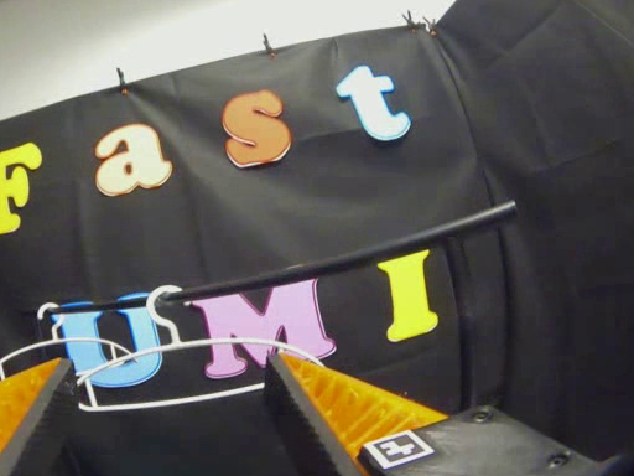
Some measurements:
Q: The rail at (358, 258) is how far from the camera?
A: 15.3in
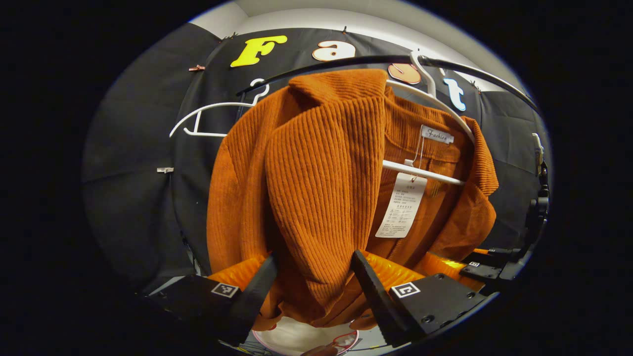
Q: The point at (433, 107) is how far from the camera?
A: 21.4in
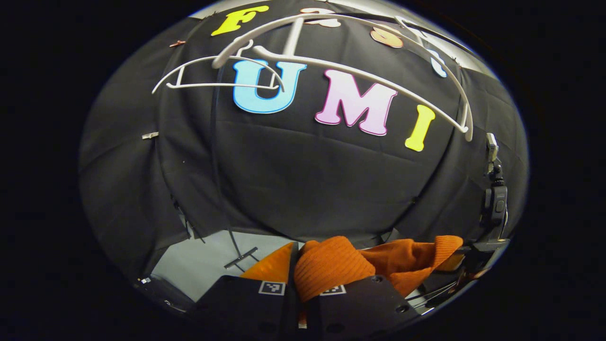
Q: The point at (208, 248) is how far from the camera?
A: 33.6in
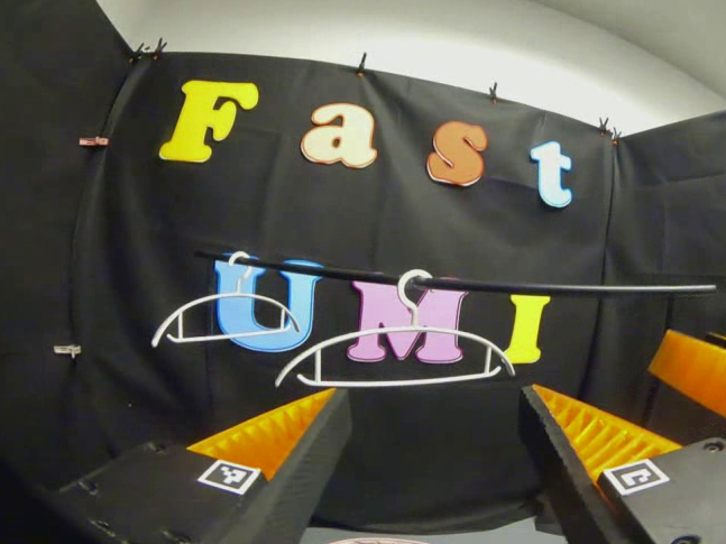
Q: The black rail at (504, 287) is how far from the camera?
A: 16.7in
